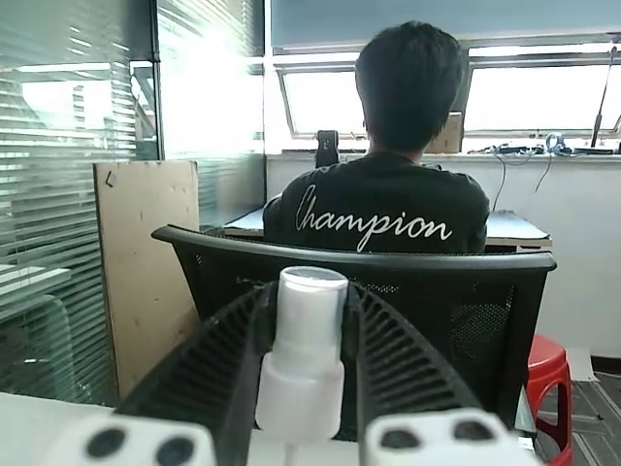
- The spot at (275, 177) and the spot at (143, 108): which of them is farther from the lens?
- the spot at (275, 177)
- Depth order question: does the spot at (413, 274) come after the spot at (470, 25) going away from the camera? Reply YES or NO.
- NO
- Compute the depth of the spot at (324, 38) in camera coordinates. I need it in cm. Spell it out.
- one hundred eighty-five centimetres
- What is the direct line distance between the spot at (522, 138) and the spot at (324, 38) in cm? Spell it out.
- ninety-four centimetres
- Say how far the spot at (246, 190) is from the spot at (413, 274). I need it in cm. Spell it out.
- one hundred fifty-six centimetres
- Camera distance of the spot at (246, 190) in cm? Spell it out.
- one hundred ninety-two centimetres
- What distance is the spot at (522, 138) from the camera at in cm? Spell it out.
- one hundred eighty-eight centimetres
